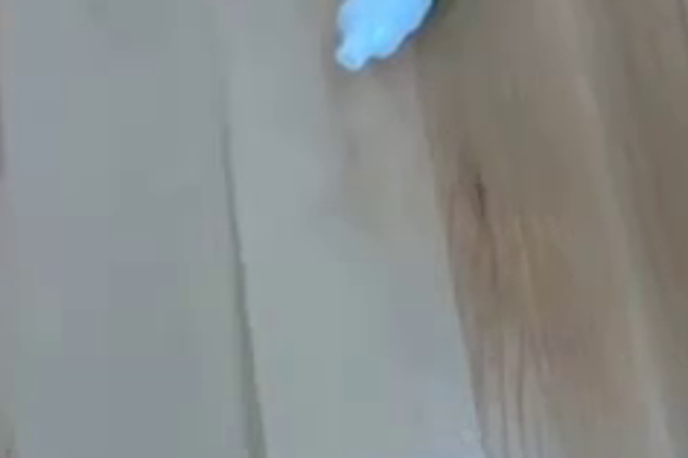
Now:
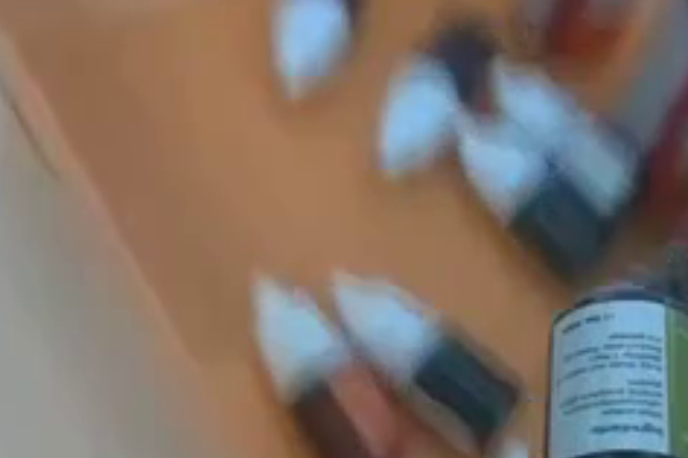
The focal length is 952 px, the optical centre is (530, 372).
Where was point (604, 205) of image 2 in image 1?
out of view
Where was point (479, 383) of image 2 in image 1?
out of view
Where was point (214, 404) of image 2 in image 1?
out of view
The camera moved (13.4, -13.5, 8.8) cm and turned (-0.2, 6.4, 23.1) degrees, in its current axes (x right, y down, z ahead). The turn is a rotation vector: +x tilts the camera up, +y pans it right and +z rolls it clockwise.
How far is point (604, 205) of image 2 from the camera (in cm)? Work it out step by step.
Same point in image 1: out of view, so can't triangulate
Depth by eye ~ 23.3 cm
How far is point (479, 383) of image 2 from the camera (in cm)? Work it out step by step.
Same point in image 1: out of view, so can't triangulate
Depth by eye ~ 20.7 cm
